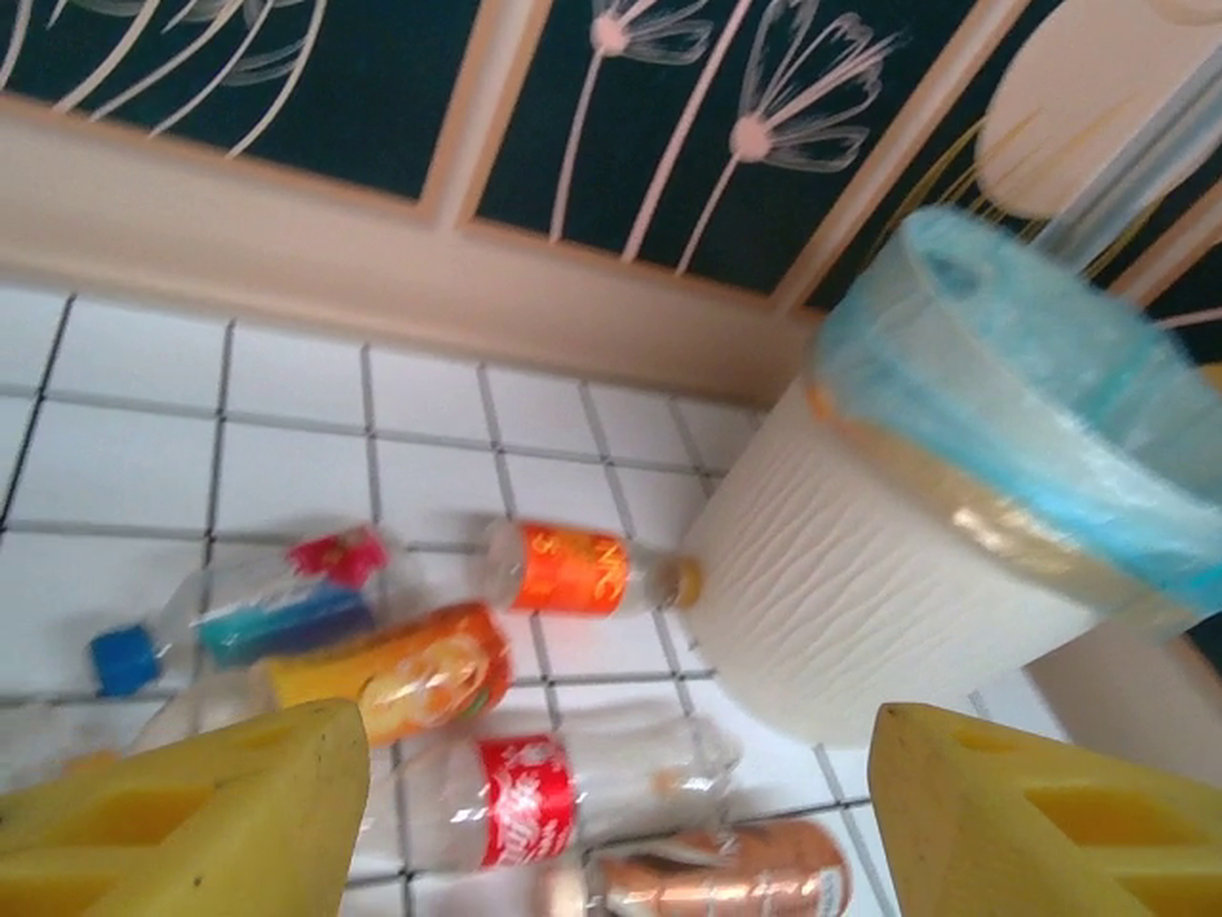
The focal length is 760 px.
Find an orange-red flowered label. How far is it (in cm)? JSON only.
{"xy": [575, 572], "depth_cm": 47.7}
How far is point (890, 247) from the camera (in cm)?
42.6
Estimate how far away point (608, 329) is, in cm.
72.4
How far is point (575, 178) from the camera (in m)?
0.597
